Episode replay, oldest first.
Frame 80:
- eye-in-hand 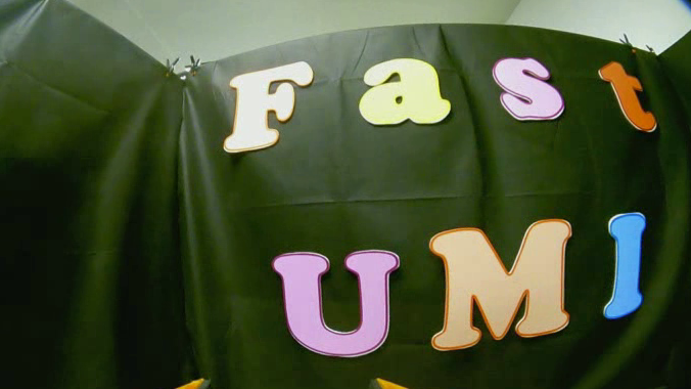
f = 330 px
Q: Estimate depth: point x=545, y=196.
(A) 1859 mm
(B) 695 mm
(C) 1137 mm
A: (B)
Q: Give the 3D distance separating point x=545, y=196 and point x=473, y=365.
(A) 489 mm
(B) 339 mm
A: (A)
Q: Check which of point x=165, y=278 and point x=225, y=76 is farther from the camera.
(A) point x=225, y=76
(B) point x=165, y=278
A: (A)
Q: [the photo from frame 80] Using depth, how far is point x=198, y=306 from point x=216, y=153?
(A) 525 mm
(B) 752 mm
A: (A)
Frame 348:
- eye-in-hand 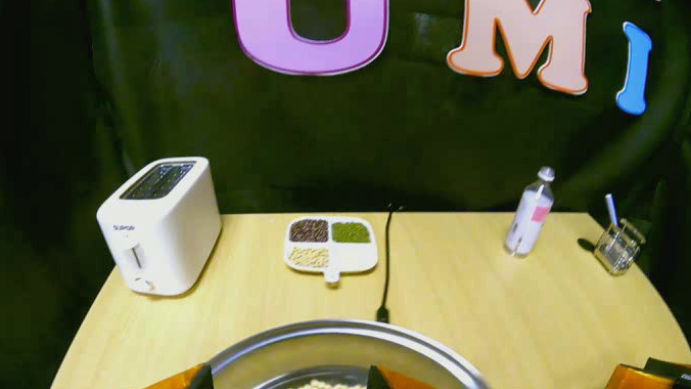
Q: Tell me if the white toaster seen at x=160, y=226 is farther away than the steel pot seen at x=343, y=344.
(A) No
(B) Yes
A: (B)
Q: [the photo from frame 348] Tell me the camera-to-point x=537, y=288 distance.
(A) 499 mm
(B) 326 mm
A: (A)
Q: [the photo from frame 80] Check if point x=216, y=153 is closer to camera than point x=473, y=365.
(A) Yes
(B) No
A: (B)
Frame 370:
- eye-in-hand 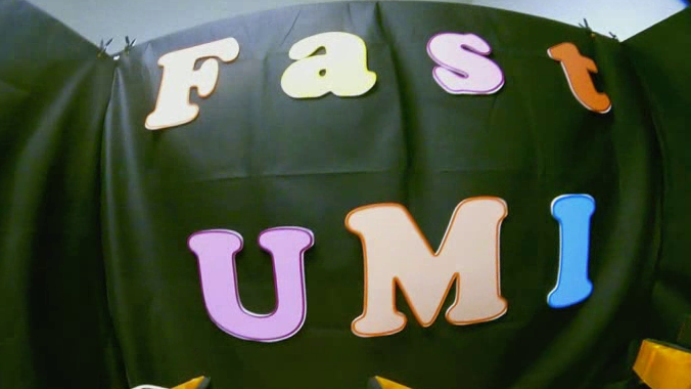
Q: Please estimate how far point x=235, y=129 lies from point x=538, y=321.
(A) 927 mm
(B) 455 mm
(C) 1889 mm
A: (A)
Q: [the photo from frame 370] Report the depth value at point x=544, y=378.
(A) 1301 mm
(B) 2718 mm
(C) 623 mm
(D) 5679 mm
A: (C)
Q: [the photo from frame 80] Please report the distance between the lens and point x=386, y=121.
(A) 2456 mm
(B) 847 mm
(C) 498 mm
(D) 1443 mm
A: (B)
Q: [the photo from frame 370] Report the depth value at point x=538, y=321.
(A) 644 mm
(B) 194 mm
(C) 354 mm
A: (A)
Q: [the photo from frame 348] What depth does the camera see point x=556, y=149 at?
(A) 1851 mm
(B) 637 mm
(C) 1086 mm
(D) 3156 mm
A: (B)
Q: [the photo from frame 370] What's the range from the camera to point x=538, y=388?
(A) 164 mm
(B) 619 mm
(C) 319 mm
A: (B)
